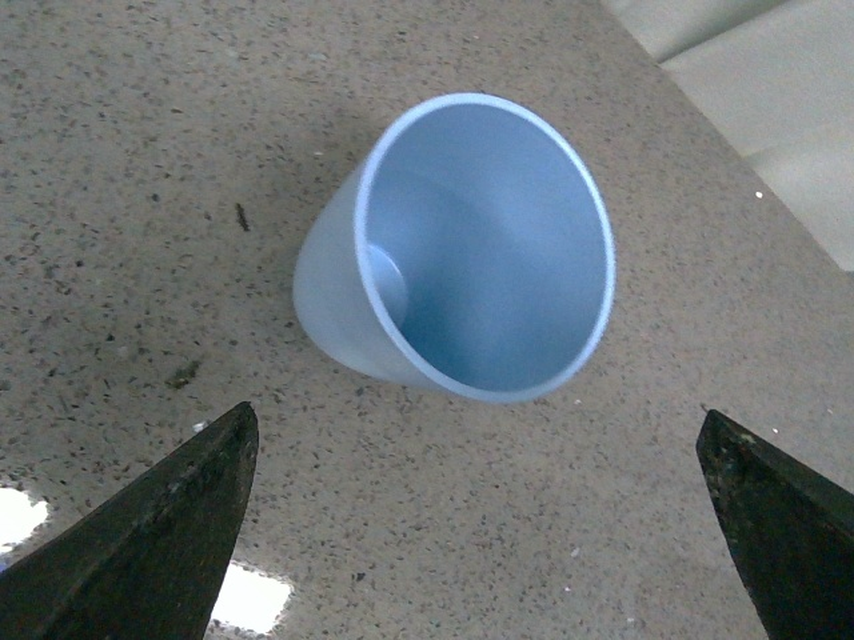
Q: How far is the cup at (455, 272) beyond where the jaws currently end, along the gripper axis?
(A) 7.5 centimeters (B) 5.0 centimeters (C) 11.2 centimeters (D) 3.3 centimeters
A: (C)
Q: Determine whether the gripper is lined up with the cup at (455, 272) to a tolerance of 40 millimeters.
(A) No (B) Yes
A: (B)
